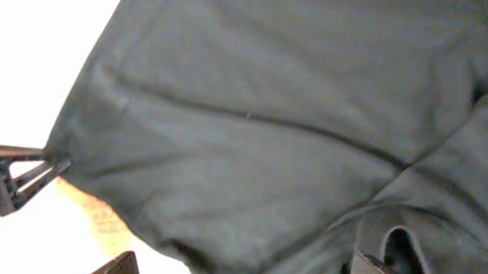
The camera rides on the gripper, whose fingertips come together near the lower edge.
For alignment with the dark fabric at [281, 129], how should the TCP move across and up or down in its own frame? 2.9 centimeters to the right, 2.1 centimeters down
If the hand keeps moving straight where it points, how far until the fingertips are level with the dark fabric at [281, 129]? 20.4 centimeters
